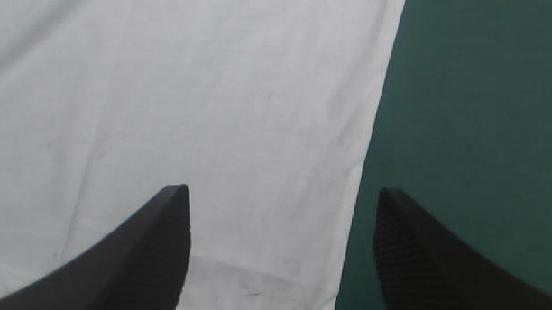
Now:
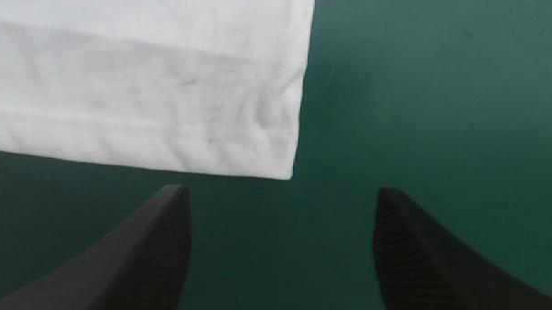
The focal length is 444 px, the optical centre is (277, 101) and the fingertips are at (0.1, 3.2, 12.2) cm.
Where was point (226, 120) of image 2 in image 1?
out of view
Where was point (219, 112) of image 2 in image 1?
out of view
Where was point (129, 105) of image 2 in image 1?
[210, 307]
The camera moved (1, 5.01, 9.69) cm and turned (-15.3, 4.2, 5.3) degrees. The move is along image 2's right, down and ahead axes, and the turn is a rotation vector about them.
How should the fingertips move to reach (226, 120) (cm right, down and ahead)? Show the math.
Match in image 1: out of view, so can't triangulate
Depth ≈ 18.9 cm
Right of the camera = (x - centre x) × depth / focal length = (226 - 277) × 18.9 / 444 = -2.2 cm
Down from the camera = (y - centre y) × depth / focal length = (120 - 101) × 18.9 / 444 = 0.8 cm
From the fingertips = (right, down, depth) - fingertips = (-2.2, 0.8, 18.9) - (0.1, 3.2, 12.2) = (-2.3, -2.4, 6.7) cm
Between the fingers? no
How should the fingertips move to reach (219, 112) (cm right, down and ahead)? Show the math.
Match in image 1: out of view, so can't triangulate
Depth ≈ 18.8 cm
Right of the camera = (x - centre x) × depth / focal length = (219 - 277) × 18.8 / 444 = -2.5 cm
Down from the camera = (y - centre y) × depth / focal length = (112 - 101) × 18.8 / 444 = 0.5 cm
From the fingertips = (right, down, depth) - fingertips = (-2.5, 0.5, 18.8) - (0.1, 3.2, 12.2) = (-2.6, -2.7, 6.6) cm
Between the fingers? no
